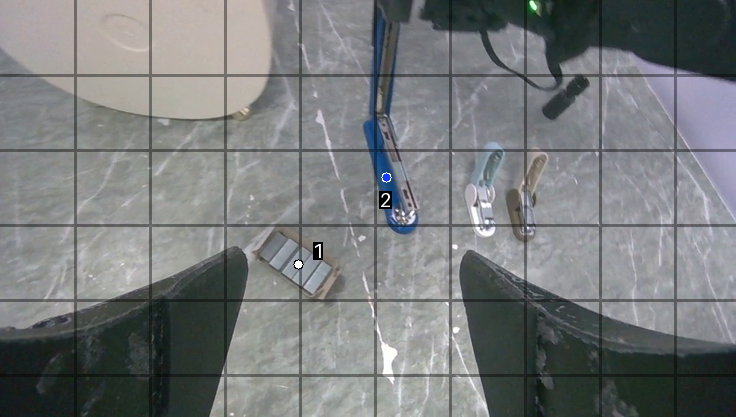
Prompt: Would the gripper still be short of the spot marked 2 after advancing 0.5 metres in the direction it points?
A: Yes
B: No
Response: B

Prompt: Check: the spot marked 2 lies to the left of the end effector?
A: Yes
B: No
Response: B

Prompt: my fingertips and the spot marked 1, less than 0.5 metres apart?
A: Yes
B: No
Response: A

